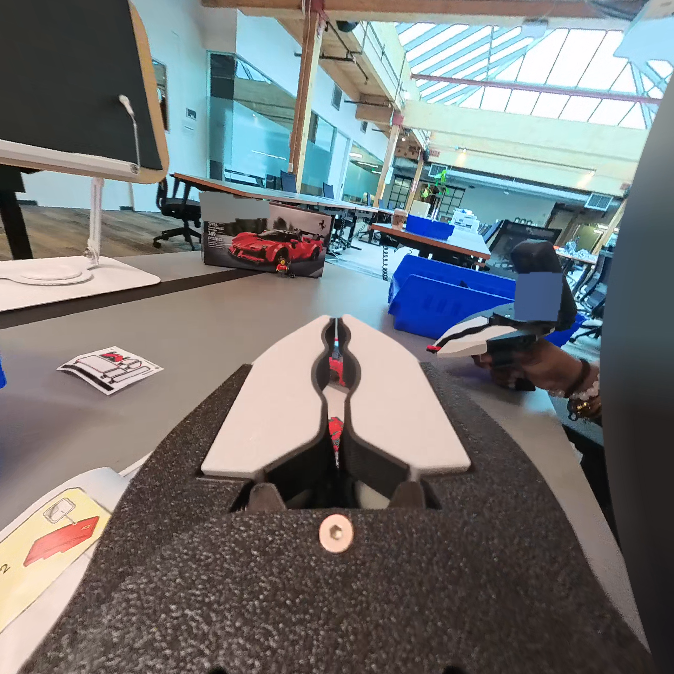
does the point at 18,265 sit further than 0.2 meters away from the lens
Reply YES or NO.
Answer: YES
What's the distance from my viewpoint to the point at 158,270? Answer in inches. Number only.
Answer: 20.4
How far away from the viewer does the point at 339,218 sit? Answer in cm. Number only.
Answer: 446.0
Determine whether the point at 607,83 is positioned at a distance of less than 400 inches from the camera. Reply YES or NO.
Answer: YES
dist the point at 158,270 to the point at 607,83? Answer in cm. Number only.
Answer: 773.5
